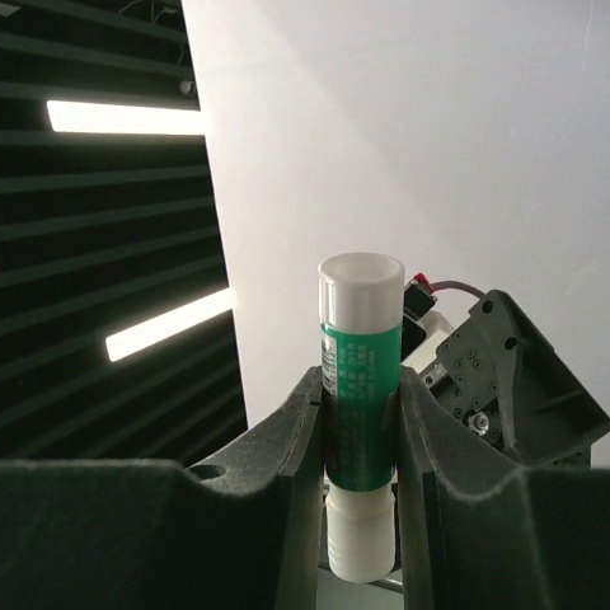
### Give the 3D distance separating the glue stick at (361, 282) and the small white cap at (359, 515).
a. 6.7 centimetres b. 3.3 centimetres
a. 6.7 centimetres

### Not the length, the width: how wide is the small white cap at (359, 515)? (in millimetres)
18 millimetres

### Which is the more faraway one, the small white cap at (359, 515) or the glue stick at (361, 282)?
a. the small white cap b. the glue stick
a. the small white cap

